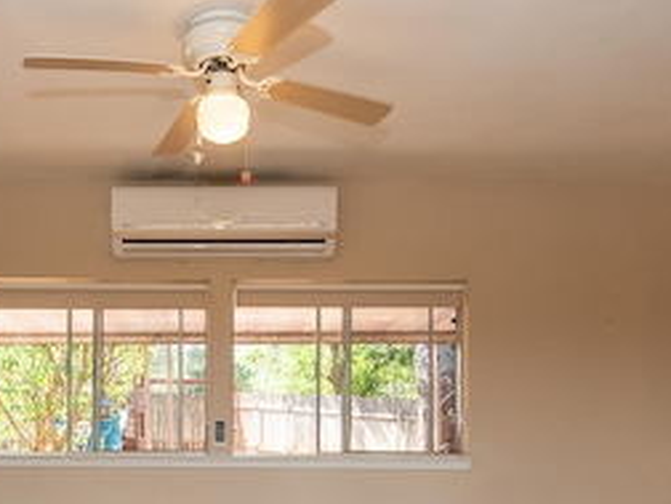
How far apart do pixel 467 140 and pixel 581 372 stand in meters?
1.32

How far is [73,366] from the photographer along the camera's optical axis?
3.38m

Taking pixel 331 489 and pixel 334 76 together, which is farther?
pixel 331 489

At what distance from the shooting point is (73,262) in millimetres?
3371

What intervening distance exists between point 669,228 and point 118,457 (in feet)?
9.34

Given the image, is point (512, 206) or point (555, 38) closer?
point (555, 38)

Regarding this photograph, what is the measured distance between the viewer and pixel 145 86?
240cm

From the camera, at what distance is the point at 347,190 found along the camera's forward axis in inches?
143

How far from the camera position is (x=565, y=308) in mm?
3703

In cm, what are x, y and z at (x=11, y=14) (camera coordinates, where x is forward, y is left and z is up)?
(192, 86, 62)

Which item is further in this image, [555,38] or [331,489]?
[331,489]

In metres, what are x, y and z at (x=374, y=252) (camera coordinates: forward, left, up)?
(3.59, -0.16, -0.02)

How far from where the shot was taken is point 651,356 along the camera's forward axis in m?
3.71

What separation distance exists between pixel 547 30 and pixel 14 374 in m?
2.68

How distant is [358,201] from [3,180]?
170 centimetres

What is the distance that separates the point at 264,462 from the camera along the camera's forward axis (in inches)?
132

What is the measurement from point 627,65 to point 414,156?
994 mm

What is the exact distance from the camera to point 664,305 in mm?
3763

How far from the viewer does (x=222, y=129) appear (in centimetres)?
178

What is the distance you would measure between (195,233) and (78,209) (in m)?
0.62

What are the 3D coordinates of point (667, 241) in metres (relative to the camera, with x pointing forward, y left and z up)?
(3.81, -1.53, 0.01)
